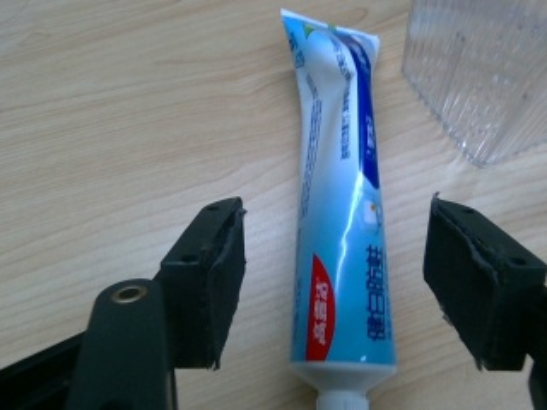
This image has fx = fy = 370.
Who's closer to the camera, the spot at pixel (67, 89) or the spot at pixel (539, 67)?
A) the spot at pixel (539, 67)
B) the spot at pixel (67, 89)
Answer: A)
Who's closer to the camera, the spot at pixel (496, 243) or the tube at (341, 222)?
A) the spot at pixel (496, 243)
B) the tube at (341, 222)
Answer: A)
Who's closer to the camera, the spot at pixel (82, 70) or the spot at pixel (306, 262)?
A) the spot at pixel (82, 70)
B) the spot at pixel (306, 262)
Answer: B)
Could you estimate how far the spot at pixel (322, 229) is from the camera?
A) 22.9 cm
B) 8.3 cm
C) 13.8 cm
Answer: C)
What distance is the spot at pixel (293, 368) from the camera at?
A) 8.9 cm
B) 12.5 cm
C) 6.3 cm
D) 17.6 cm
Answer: B)
